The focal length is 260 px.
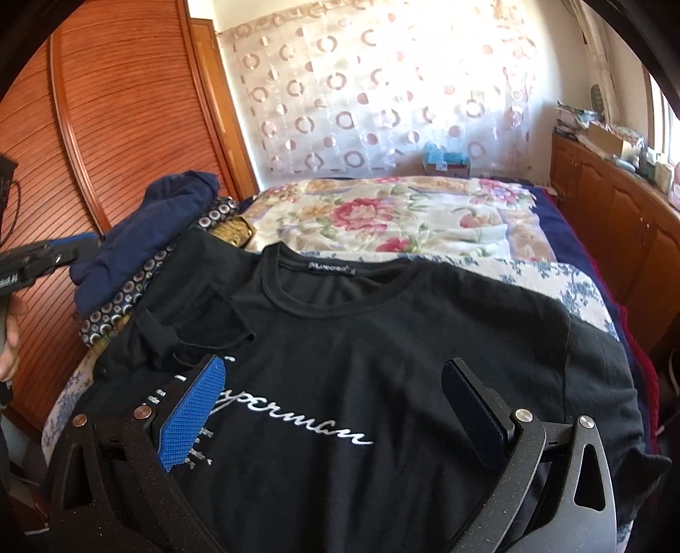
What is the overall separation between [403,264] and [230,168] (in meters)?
1.226

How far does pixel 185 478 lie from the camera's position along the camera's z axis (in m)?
0.131

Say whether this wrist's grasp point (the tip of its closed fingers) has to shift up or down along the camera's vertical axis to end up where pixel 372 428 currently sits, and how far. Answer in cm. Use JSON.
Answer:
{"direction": "down", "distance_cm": 5.7}

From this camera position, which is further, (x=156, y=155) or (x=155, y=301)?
(x=156, y=155)

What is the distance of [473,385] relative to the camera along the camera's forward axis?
0.260 feet

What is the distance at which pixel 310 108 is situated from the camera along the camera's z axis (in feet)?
5.396

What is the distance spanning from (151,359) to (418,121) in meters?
1.934

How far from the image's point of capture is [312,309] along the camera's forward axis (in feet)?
0.814

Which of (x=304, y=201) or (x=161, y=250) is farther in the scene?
(x=304, y=201)

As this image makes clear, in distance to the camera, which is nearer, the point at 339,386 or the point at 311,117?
the point at 339,386

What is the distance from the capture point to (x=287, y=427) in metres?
0.163

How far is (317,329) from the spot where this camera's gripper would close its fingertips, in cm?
9.9

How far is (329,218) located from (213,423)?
3.023ft

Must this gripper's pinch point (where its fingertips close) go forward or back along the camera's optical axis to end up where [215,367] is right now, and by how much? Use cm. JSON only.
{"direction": "back", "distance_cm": 3.2}

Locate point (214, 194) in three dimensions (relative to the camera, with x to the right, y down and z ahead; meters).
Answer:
(-0.168, -0.126, 0.332)

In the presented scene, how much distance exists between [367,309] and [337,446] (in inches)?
4.83

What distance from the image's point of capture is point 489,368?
0.158 metres

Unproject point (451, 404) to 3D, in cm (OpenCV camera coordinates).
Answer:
(4.8, 4.9, 9.0)

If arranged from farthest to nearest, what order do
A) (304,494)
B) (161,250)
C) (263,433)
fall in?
(161,250), (263,433), (304,494)

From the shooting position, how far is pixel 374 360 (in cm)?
18.8

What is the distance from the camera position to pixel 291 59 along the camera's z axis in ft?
4.554

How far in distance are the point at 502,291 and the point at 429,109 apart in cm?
179.0

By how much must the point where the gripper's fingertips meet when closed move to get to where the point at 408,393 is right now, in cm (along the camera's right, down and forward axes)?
(5.0, 3.8, 3.0)

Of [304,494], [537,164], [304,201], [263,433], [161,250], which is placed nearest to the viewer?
[304,494]

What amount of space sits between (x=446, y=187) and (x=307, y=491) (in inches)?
46.83

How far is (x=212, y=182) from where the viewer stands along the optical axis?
12.73 inches

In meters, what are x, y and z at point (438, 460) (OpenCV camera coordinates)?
(0.063, 0.106, 0.120)
